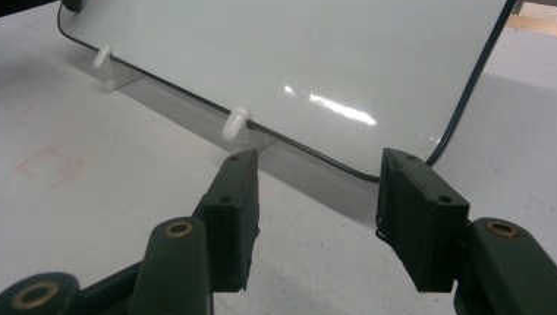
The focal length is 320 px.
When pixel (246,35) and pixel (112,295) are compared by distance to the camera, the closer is pixel (112,295).
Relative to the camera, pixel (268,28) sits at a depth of 8 in.
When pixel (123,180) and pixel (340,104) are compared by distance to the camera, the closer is pixel (340,104).
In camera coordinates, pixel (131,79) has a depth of 12 in.
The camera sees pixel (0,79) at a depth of 13 in.
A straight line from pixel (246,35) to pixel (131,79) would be 6 in long.
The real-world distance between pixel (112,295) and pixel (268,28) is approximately 7 in.
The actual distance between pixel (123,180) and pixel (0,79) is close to 9 in.
